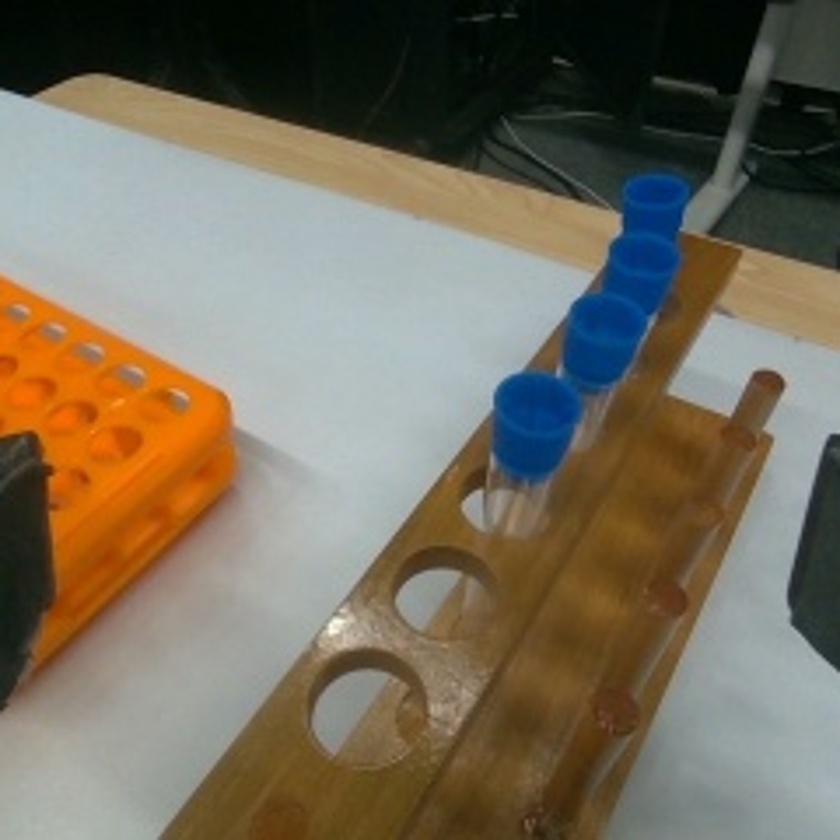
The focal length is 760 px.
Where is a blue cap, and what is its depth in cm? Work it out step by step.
Pixel: (537, 404)
Endpoints: (537, 372), (537, 477)
Size in pixels = 477 - 372 = 105 px
True size: about 2.0 cm
Depth = focal length * true size / size in pixels = 760 * 2.0 / 105 = 14.5 cm
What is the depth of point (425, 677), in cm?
14.8
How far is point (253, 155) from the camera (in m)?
0.538
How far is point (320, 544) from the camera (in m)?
0.276
